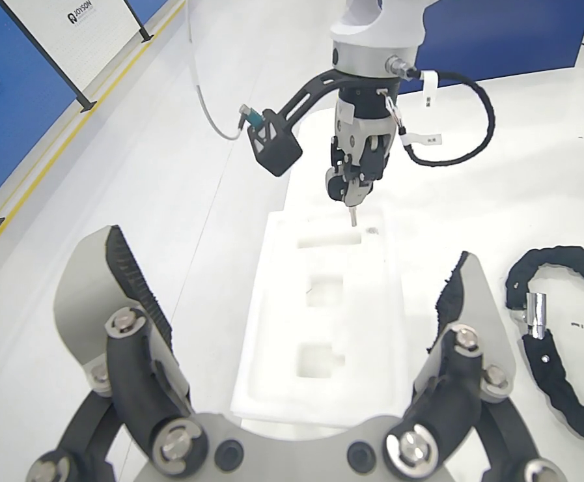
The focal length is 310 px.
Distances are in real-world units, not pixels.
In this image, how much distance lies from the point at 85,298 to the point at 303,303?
345 mm

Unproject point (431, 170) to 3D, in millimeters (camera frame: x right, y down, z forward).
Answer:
(240, -121, 524)

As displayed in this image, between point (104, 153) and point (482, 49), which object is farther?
point (104, 153)

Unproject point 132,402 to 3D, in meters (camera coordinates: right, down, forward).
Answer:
(-0.037, 0.038, 0.072)

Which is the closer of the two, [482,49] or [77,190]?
[482,49]

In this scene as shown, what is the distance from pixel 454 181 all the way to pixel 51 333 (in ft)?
5.816

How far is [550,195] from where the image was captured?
0.430 m

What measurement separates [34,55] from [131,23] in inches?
56.15

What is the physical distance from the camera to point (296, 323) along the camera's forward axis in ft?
1.328

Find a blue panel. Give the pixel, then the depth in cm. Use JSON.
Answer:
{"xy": [517, 17], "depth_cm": 57.1}

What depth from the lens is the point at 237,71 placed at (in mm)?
2443

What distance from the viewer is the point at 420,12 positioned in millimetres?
225

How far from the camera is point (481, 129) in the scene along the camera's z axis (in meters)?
0.543

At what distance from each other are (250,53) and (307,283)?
270.3cm

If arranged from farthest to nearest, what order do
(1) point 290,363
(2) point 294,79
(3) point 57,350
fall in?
(2) point 294,79 > (3) point 57,350 > (1) point 290,363

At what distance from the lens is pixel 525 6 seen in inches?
21.71

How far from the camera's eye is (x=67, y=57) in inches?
112.97

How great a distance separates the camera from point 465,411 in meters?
0.070
